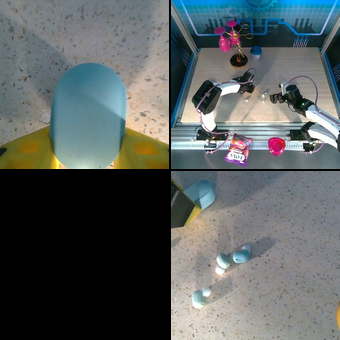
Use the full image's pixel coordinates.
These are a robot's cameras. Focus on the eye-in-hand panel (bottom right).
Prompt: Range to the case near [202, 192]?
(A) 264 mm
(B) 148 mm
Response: A

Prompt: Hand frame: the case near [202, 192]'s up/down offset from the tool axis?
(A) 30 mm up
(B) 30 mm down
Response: A

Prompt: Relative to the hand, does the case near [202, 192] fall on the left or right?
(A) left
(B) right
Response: A

